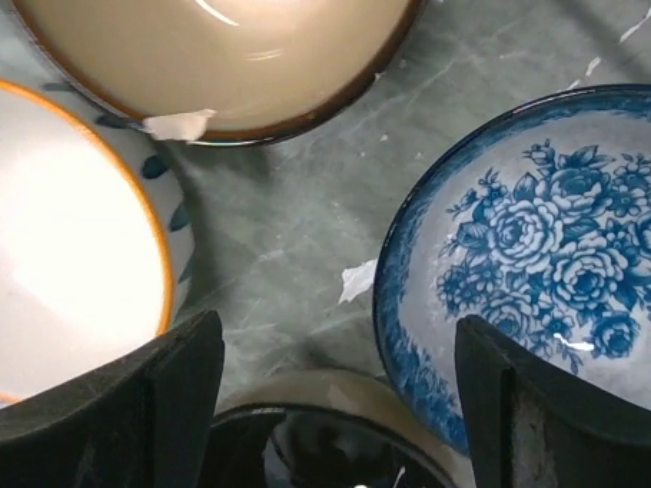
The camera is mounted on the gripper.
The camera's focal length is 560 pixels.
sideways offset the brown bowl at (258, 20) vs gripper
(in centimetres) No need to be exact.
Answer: 3 to the left
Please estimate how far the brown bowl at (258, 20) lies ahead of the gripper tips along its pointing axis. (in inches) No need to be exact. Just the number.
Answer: 3
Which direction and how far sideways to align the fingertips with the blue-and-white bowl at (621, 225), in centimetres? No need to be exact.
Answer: 9 to the right
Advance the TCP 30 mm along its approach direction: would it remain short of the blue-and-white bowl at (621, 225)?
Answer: Yes.
